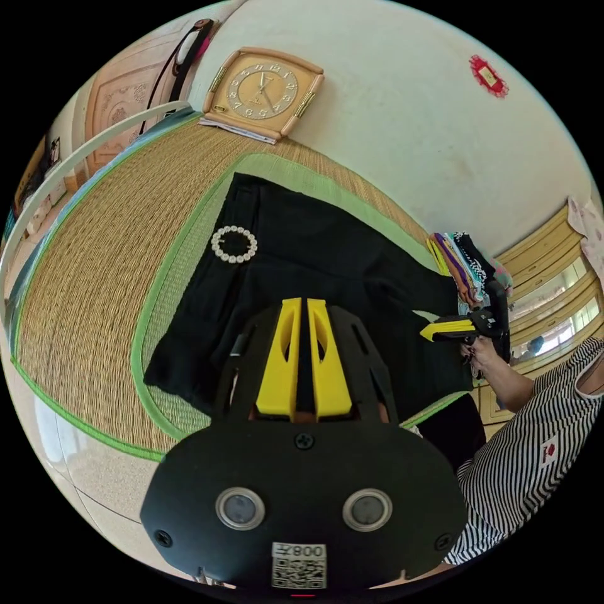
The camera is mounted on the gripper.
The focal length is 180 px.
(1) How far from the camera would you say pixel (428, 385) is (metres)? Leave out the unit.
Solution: 0.384
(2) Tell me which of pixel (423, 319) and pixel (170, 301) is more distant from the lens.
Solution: pixel (423, 319)
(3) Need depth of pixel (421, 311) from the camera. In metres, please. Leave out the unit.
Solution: 0.512
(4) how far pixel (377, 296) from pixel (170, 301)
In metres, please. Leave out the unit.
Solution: 0.368
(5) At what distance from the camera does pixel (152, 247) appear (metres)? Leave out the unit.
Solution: 0.200
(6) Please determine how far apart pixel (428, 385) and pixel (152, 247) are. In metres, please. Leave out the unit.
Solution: 0.671
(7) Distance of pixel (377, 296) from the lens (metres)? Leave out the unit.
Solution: 0.355
